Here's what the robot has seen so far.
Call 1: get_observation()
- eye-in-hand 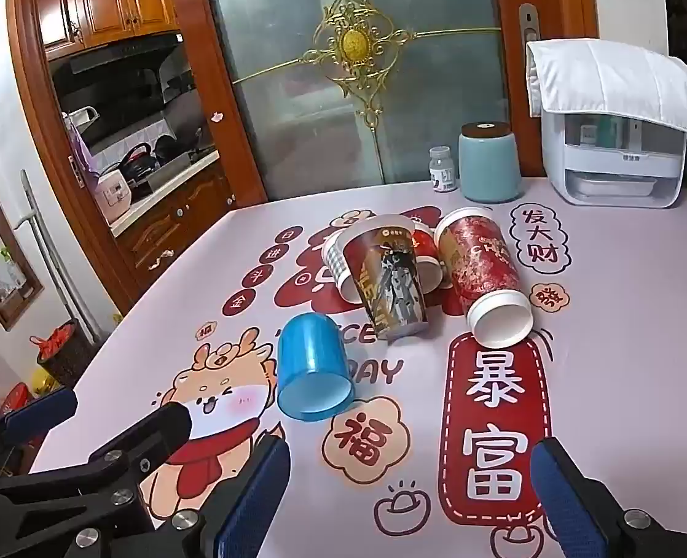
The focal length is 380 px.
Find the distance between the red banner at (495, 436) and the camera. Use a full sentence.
The z-distance from the camera to the red banner at (495, 436) is 27.8 centimetres.
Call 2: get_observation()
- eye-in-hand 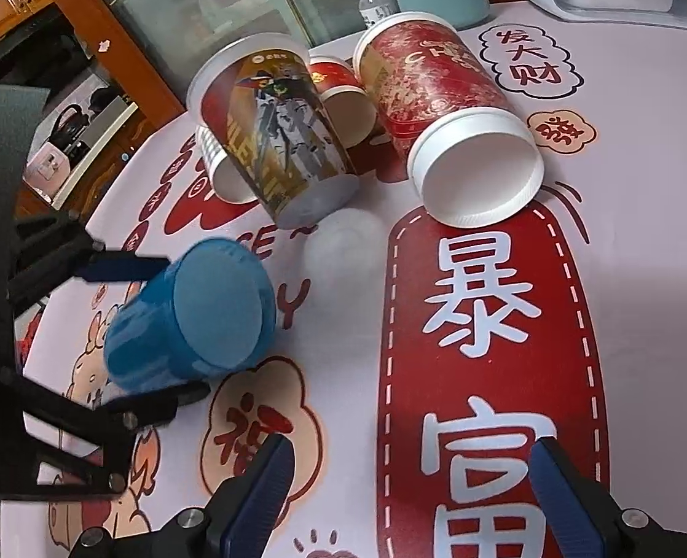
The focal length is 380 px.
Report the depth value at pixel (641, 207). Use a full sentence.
Measured from the camera, pixel (641, 207) is 15.7 centimetres away.
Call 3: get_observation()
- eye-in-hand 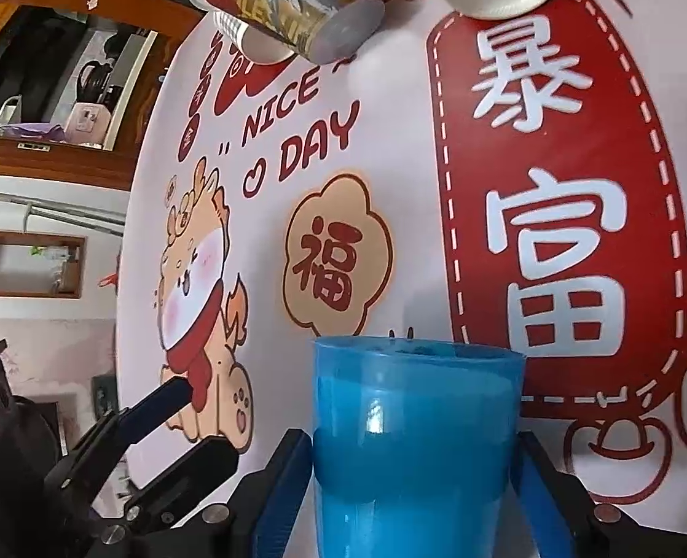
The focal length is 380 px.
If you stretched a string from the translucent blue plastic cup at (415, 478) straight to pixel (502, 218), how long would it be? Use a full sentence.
distance from the translucent blue plastic cup at (415, 478) to pixel (502, 218) is roughly 10.1 centimetres
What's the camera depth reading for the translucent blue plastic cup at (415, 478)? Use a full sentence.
Relative to the camera, the translucent blue plastic cup at (415, 478) sits at a depth of 8.4 centimetres.
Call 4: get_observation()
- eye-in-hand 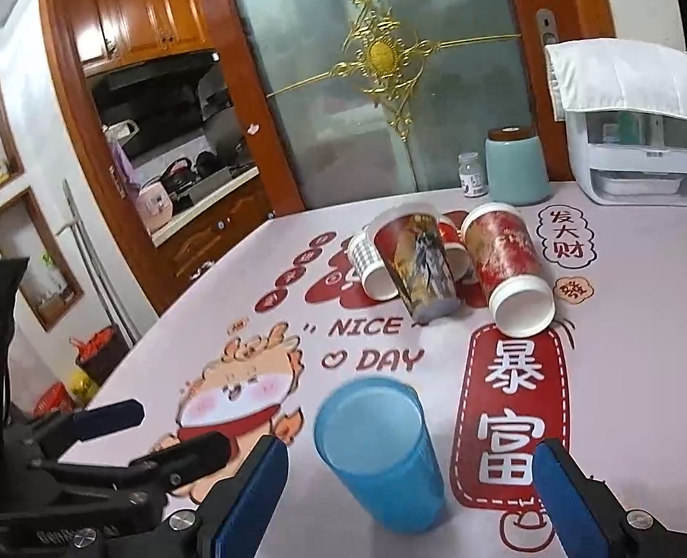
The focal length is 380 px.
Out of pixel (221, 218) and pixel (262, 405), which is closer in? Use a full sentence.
Looking at pixel (221, 218) and pixel (262, 405), the camera sits closer to pixel (262, 405).
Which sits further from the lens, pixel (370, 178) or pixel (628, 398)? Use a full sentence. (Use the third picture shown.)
As for pixel (628, 398) and pixel (370, 178), the farther away is pixel (370, 178).
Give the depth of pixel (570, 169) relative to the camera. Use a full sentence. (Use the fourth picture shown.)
The depth of pixel (570, 169) is 66.1 centimetres.
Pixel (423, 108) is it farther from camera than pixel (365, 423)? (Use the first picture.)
Yes.
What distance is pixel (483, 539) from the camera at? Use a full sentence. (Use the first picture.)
The estimated depth of pixel (483, 539) from the camera is 20.9 centimetres.
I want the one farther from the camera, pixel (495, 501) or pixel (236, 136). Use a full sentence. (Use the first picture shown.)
Checking pixel (495, 501) against pixel (236, 136), the farther from the camera turns out to be pixel (236, 136).
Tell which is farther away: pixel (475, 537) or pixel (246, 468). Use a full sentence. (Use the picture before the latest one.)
In terms of distance to the camera, between pixel (475, 537) and pixel (246, 468) the larger belongs to pixel (246, 468).
